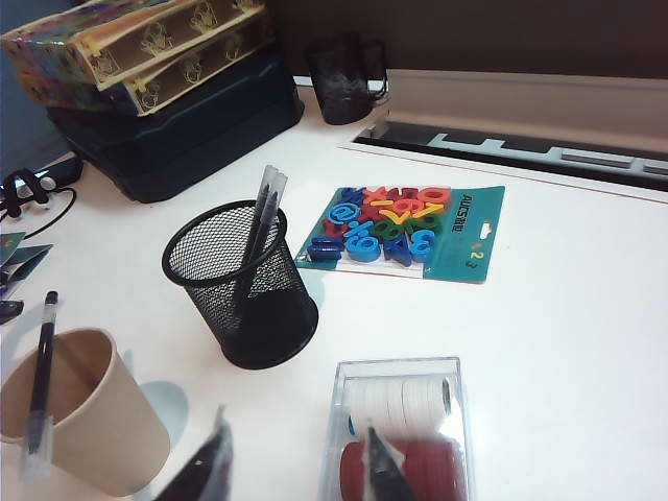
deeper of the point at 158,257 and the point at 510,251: point at 158,257
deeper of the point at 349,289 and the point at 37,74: point at 37,74
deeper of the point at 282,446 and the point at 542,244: point at 542,244
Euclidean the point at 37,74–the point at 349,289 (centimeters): 60.3
